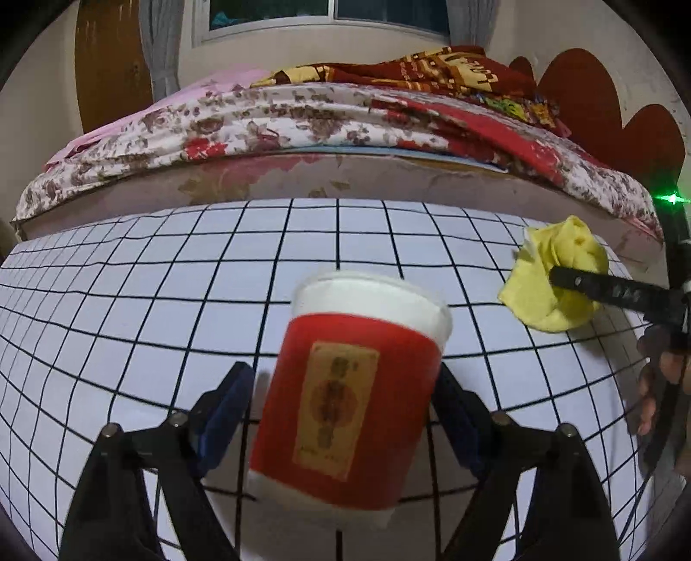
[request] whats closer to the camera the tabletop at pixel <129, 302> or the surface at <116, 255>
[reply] the tabletop at pixel <129, 302>
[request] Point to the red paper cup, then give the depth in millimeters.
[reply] <350, 388>, 71 mm
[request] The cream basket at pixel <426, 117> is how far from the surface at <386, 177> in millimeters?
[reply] not in this picture
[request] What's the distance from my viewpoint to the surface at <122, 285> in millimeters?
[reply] around 169 mm
